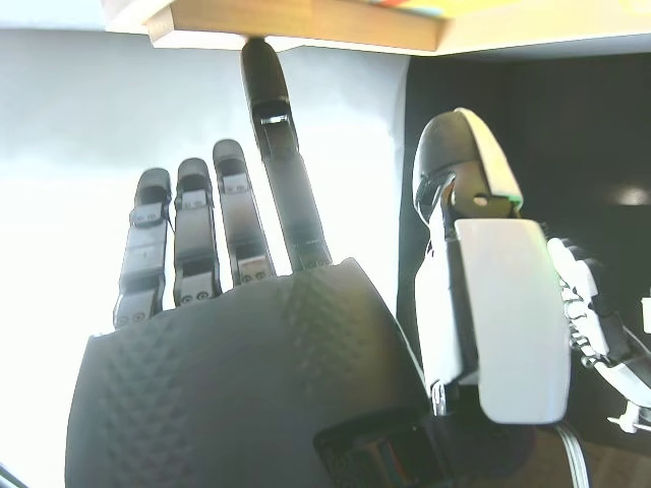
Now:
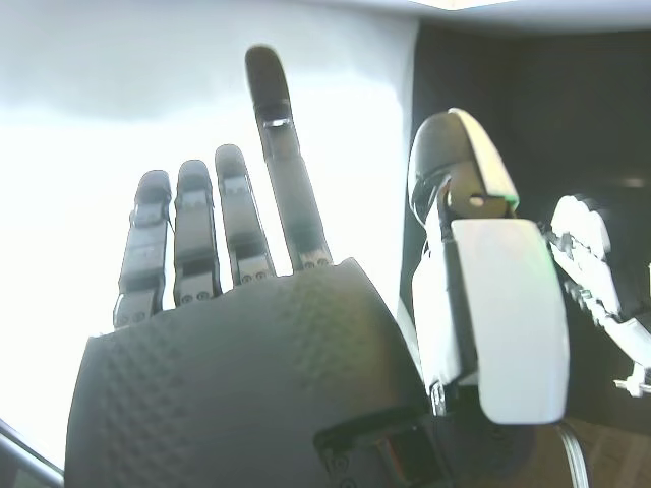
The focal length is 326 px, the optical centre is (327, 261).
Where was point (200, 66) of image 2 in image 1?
[194, 114]
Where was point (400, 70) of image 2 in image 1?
[392, 104]
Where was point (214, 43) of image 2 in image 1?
[206, 91]
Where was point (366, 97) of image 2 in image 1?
[359, 132]
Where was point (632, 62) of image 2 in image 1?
[621, 93]
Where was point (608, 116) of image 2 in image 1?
[600, 145]
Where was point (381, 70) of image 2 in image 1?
[373, 106]
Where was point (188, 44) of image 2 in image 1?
[182, 94]
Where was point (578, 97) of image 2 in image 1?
[569, 126]
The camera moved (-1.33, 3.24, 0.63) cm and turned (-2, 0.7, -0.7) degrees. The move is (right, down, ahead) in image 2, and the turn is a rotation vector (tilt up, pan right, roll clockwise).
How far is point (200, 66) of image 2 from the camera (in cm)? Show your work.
In image 1: (194, 114)
Lens distortion: too large to triangulate
Depth: about 33.4 cm
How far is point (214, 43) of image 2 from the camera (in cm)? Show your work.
In image 1: (206, 91)
Lens distortion: too large to triangulate
Depth: about 33.5 cm
